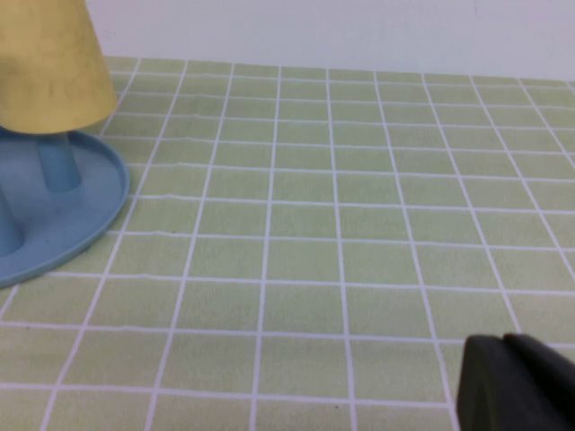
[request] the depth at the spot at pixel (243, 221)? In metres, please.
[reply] About 0.401 metres.
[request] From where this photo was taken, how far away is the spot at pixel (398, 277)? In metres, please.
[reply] That's 0.364 metres.
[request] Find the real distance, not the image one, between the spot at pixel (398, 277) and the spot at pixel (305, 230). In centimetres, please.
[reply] Straight line: 7.5 centimetres.
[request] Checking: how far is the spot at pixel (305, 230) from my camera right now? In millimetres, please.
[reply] Estimated at 396 millimetres.
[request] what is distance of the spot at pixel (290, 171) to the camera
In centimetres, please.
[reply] About 45.1 centimetres from the camera.
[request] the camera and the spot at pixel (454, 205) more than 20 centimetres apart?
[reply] yes
